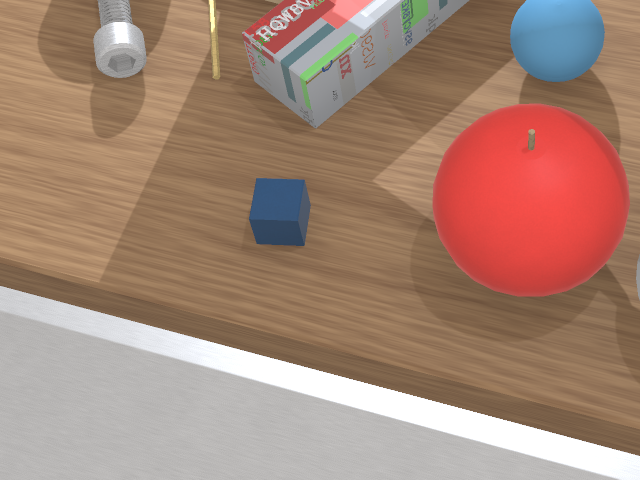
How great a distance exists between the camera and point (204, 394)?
1214 mm

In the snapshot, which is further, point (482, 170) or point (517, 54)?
point (517, 54)

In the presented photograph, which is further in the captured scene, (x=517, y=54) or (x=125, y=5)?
(x=125, y=5)

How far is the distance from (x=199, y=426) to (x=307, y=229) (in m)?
0.676

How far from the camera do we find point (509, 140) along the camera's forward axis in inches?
18.87

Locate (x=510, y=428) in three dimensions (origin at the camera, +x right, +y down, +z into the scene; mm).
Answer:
(178, 176, 1155)

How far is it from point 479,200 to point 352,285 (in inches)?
3.36

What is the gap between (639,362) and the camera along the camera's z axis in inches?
19.75

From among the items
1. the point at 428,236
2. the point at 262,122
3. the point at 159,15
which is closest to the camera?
the point at 428,236

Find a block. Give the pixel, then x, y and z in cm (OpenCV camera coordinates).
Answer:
(280,211), at (-1.7, -1.2, 53.7)

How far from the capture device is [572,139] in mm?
478

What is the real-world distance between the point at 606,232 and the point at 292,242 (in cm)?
14.2

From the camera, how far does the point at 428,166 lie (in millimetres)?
566

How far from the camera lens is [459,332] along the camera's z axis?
1.703 feet

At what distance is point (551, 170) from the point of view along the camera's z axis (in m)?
0.470

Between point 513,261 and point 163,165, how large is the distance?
0.622 ft

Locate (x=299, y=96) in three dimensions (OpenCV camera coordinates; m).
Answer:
(-0.009, -0.067, 0.573)

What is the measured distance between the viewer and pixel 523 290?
490 mm
